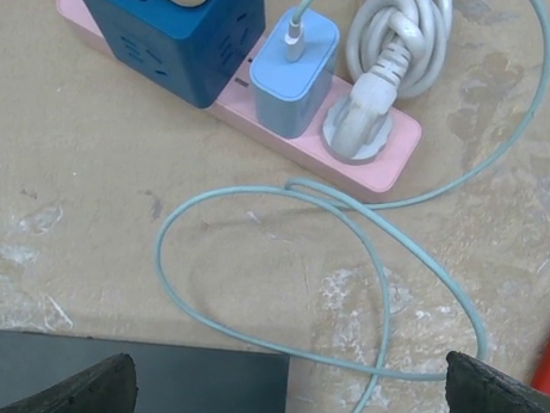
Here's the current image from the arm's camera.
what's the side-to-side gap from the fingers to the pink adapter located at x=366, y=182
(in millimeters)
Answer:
My estimate is 37 mm right.
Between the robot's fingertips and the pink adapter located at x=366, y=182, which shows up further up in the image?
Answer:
The pink adapter located at x=366, y=182 is further up in the image.
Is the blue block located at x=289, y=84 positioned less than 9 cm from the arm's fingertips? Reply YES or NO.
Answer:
NO
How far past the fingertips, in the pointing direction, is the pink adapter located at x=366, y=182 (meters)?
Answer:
Roughly 0.129 m ahead of the tips.
